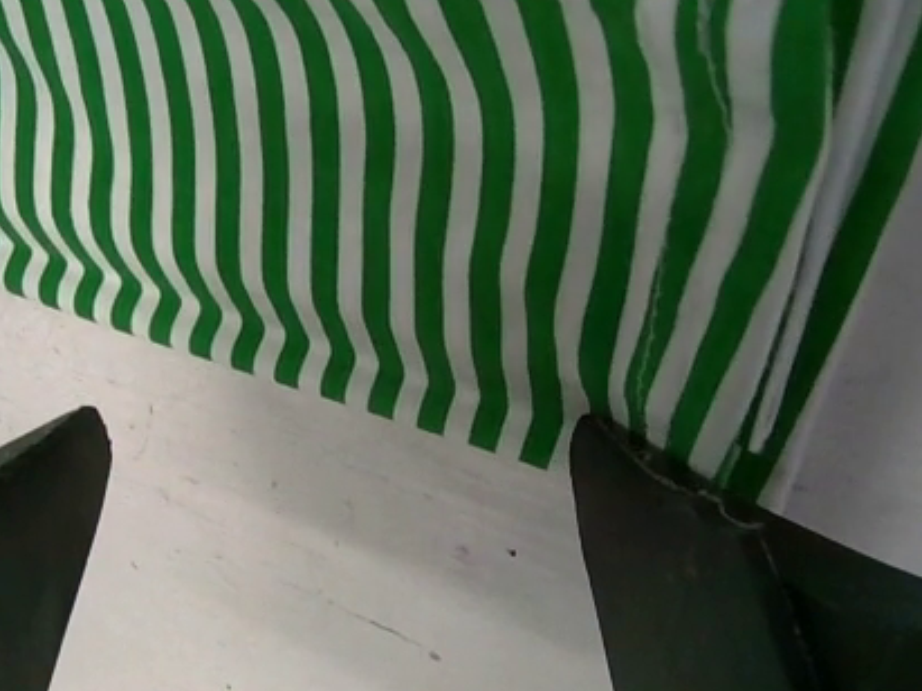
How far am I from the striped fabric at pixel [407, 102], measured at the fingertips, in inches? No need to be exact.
2 in.
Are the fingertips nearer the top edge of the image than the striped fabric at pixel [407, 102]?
No.
